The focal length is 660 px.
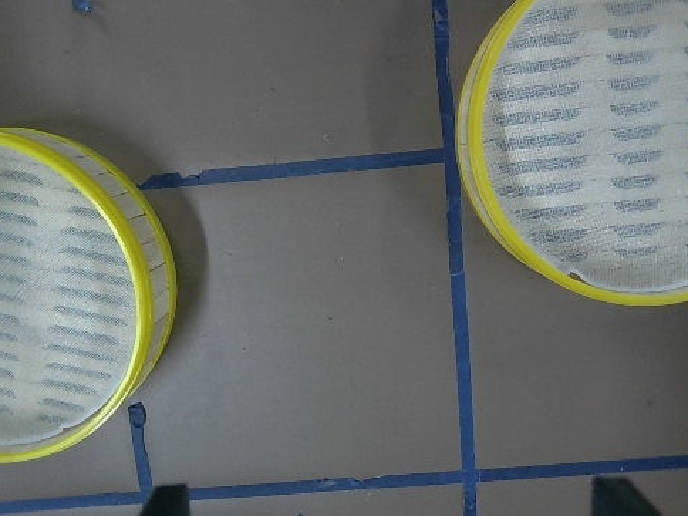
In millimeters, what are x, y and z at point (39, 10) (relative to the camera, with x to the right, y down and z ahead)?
(-208, -169, 448)

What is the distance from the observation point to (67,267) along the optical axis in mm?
452

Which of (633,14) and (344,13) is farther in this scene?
(344,13)

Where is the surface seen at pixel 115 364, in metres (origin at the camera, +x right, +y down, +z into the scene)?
(-0.159, 0.074, 0.459)

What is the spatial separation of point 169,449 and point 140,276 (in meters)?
0.157

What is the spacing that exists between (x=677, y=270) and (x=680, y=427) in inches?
5.02

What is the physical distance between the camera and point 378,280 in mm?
471

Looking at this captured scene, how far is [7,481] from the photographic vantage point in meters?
0.506

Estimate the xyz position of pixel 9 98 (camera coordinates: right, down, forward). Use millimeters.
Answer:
(-233, -111, 458)

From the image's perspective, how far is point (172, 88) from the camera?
453mm

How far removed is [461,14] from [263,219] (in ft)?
0.630

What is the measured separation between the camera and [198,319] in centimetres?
47.9

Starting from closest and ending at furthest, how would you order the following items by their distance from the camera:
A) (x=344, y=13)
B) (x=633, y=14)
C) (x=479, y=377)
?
1. (x=633, y=14)
2. (x=344, y=13)
3. (x=479, y=377)

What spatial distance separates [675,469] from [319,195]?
329mm

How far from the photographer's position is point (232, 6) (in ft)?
1.454

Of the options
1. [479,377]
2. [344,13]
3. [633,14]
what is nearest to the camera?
[633,14]

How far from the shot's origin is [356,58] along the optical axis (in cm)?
44.7

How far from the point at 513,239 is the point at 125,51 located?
0.945ft

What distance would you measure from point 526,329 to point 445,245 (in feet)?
0.276

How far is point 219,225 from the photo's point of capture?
1.534ft

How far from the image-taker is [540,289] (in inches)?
18.43

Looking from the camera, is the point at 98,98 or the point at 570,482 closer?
the point at 98,98

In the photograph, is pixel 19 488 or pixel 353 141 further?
pixel 19 488
